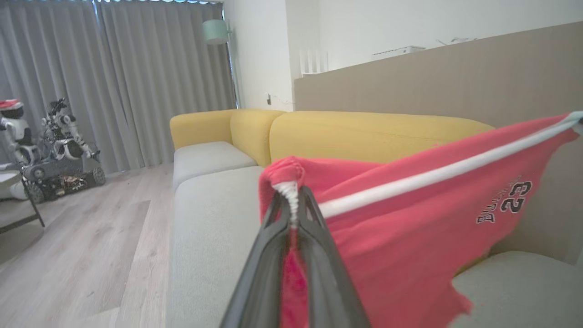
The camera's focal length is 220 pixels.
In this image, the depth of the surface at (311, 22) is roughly 63 in.
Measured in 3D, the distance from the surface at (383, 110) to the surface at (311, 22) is 43 in.
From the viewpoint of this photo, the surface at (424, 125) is 22 in away.
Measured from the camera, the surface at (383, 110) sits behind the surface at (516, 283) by 21 in.
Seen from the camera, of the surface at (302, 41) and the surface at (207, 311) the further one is the surface at (302, 41).
